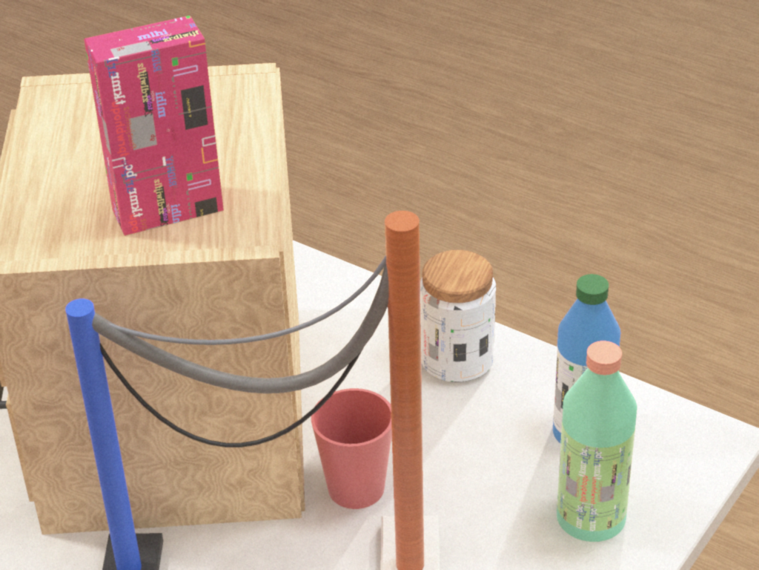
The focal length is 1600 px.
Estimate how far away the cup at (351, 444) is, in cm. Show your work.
Real size ≈ 11.5 cm
Edge pixels: (350, 388), (353, 508)
Apparent size = √((353 − 350)² + (508 − 388)²) = 120 px
Distance from the camera = focal length × real size / apparent size = 1600 × 11.5 / 120 = 153.3 cm
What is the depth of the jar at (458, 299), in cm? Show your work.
Real size ≈ 13.7 cm
Edge pixels: (458, 250), (458, 381)
Apparent size = 381 − 250 = 131 px
Distance from the camera = focal length × real size / apparent size = 1600 × 13.7 / 131 = 167.3 cm
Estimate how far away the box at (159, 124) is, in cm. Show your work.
Real size ≈ 9.3 cm
Edge pixels: (100, 135), (213, 116)
Apparent size = √((213 − 100)² + (135 − 116)²) = 115 px
Distance from the camera = focal length × real size / apparent size = 1600 × 9.3 / 115 = 129.4 cm
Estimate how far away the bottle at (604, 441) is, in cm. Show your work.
Real size ≈ 6.5 cm
Edge pixels: (561, 438), (633, 444)
Apparent size = √((633 − 561)² + (444 − 438)²) = 72 px
Distance from the camera = focal length × real size / apparent size = 1600 × 6.5 / 72 = 144.4 cm
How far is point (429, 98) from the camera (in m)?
3.215
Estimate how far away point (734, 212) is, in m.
2.890
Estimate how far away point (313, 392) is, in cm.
166.6
